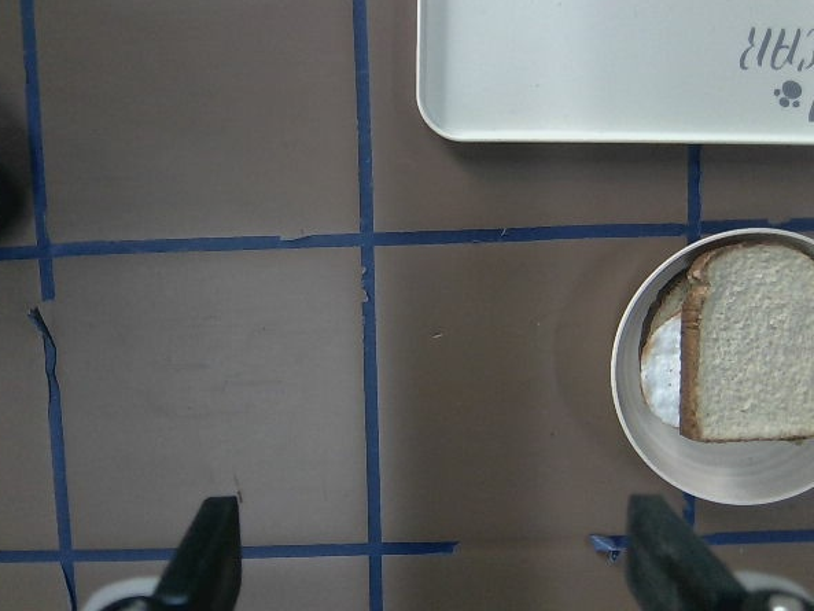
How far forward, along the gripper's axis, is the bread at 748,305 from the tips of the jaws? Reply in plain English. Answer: It's 29.2cm.
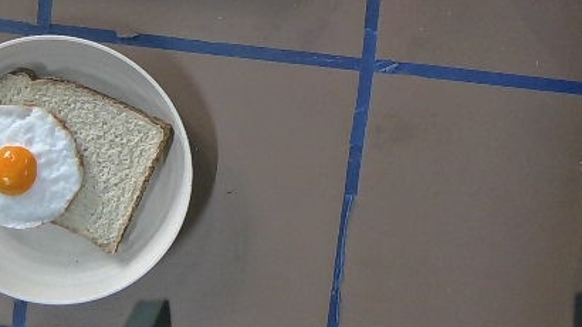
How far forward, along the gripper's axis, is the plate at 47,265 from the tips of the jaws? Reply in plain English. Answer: It's 33.5cm.
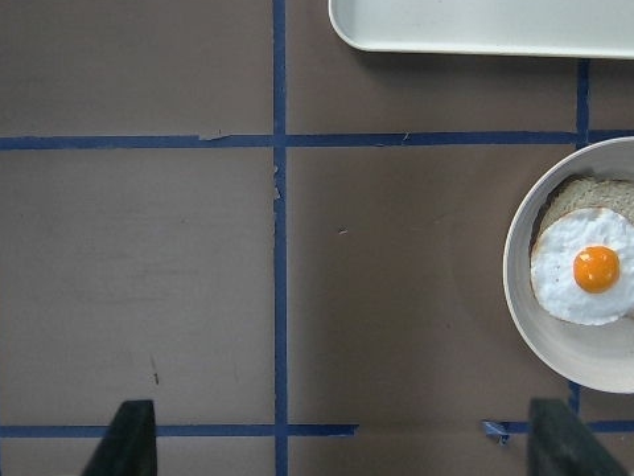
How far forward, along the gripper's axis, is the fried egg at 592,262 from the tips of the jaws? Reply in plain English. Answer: It's 30.5cm.
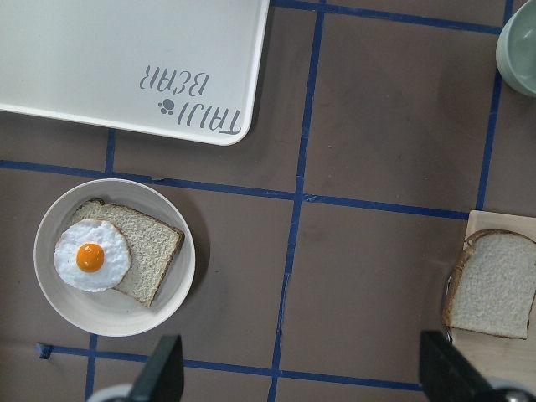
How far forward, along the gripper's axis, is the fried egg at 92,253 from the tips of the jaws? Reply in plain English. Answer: It's 31.2cm.
